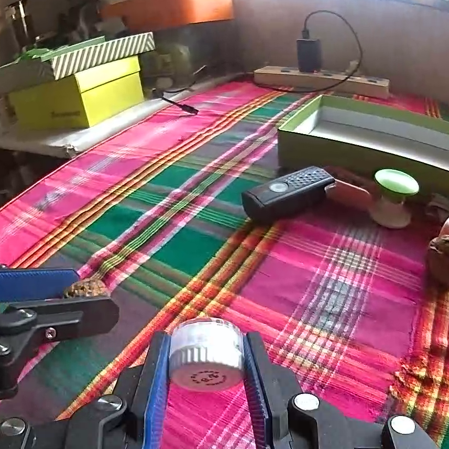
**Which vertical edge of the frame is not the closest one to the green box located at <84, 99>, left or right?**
Right.

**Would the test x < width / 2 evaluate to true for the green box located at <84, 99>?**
Yes.

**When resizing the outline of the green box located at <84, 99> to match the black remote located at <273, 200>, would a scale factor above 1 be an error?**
Yes.

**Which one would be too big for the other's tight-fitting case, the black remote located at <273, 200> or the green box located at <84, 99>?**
The green box.

